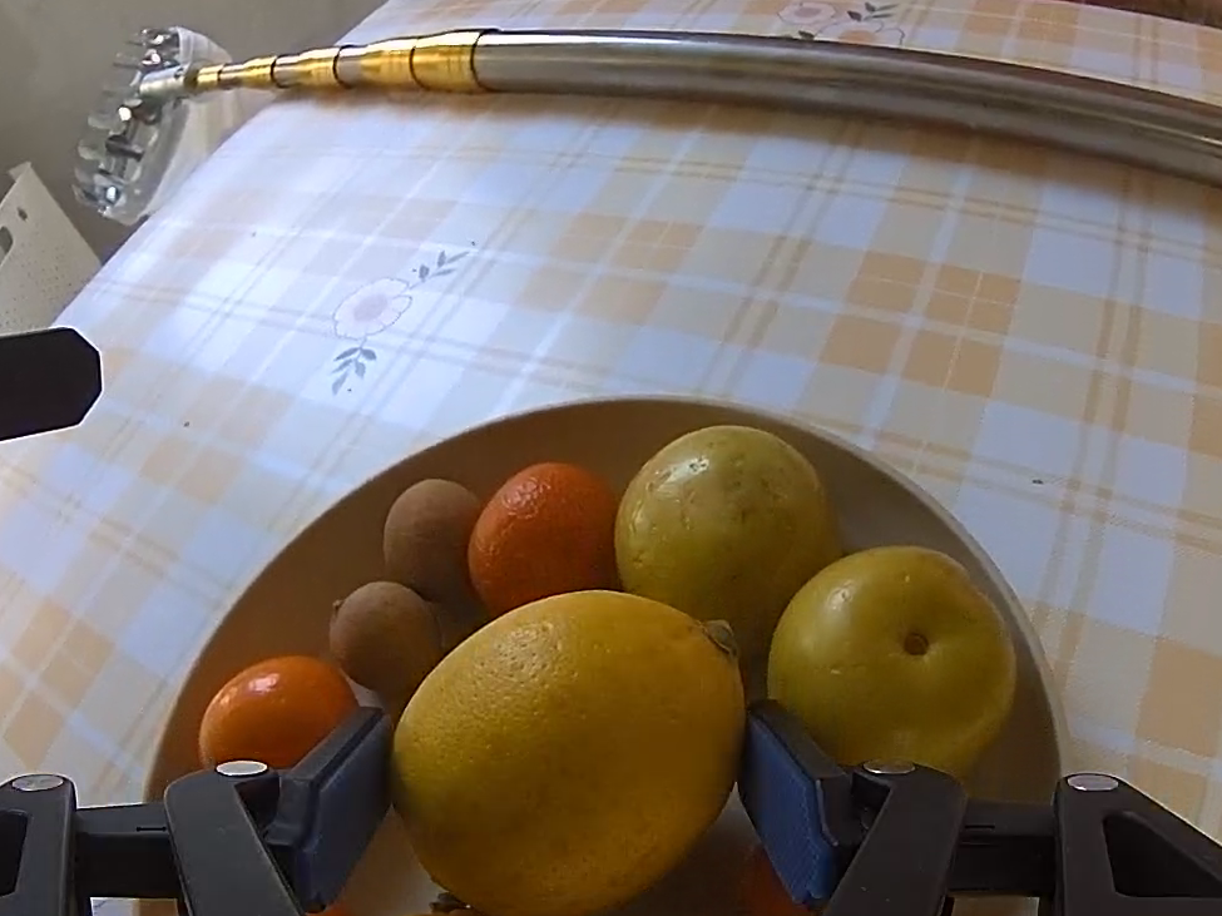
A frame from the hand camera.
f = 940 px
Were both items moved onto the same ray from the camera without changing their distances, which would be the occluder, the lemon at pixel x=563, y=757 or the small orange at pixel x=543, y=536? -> the lemon
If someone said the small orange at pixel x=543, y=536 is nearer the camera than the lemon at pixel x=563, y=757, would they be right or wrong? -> wrong
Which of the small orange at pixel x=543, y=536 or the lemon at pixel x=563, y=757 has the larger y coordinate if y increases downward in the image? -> the lemon
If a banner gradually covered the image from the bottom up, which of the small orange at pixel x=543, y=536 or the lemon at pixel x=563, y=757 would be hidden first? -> the lemon
